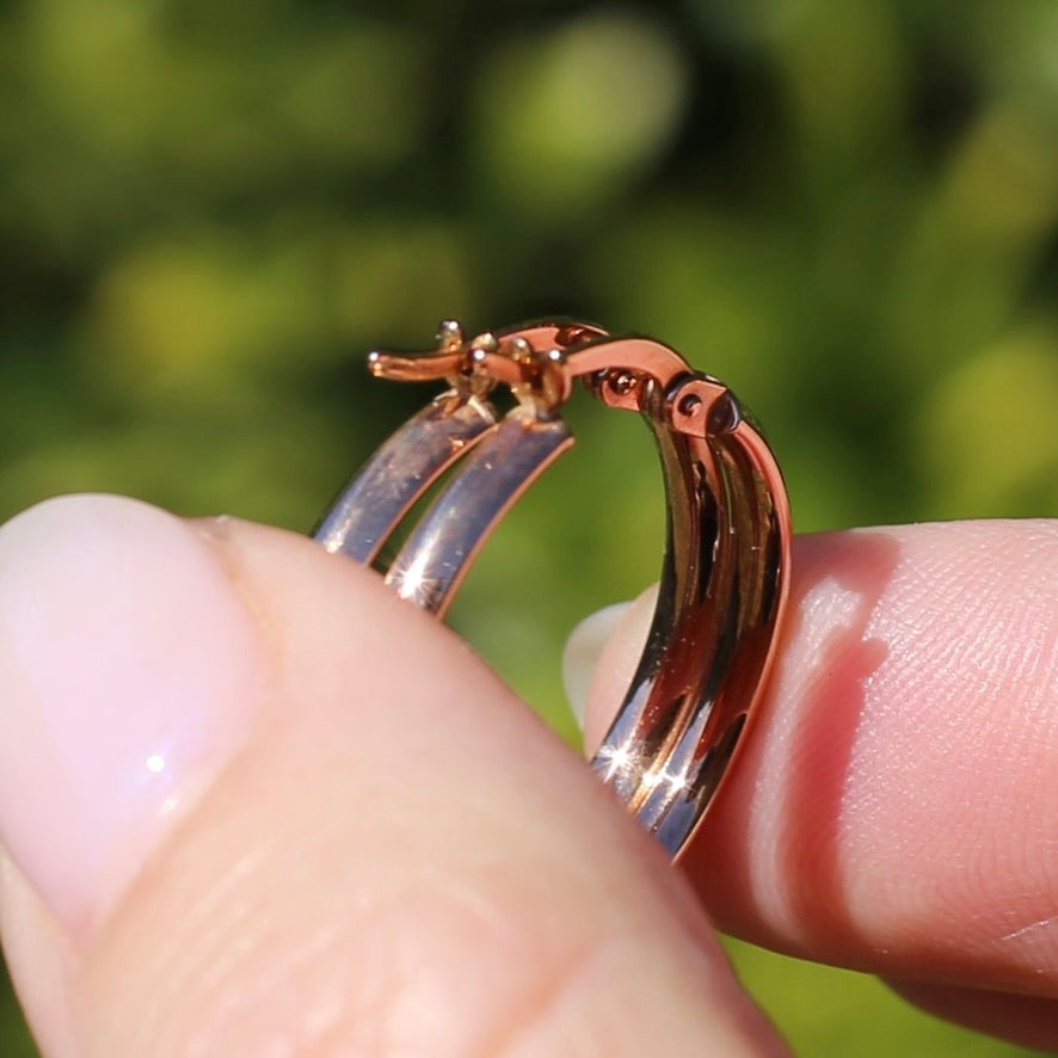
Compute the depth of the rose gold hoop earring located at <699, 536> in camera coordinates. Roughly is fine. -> 3 inches
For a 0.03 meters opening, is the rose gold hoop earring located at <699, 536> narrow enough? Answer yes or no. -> yes
